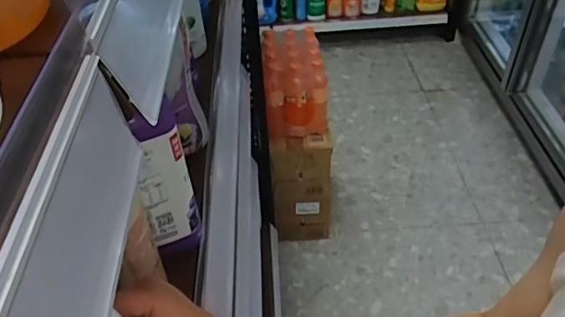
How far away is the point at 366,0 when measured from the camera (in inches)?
106.51

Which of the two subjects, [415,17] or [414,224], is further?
[415,17]

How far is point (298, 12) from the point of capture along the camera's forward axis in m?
2.816

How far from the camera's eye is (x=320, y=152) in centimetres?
157.8

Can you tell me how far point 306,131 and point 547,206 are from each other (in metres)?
1.008

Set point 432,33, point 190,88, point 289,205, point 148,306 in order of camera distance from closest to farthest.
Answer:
1. point 148,306
2. point 190,88
3. point 289,205
4. point 432,33

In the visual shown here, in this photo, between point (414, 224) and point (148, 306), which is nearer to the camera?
point (148, 306)

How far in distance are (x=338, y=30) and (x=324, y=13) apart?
0.390ft

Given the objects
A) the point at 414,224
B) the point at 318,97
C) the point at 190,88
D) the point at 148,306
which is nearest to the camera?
the point at 148,306

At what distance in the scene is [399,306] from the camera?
65.13 inches

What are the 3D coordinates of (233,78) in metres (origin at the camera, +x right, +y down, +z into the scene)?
(-0.124, -0.202, 1.278)

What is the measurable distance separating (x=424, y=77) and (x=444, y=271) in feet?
3.803

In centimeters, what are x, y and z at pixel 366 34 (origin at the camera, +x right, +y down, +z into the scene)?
(47.1, -69.6, 283.5)

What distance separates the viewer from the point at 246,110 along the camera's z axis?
136.7cm

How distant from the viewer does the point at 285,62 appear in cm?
144.2

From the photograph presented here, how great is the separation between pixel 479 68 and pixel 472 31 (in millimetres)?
253

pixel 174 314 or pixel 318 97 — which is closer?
pixel 174 314

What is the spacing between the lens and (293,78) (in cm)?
146.9

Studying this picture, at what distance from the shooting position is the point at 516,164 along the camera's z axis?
2.078m

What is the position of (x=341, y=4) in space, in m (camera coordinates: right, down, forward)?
(0.320, -0.839, 2.749)

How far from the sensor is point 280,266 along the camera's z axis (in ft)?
5.809

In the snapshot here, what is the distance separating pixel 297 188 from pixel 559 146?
115.6cm

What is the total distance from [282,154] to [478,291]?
77.8cm
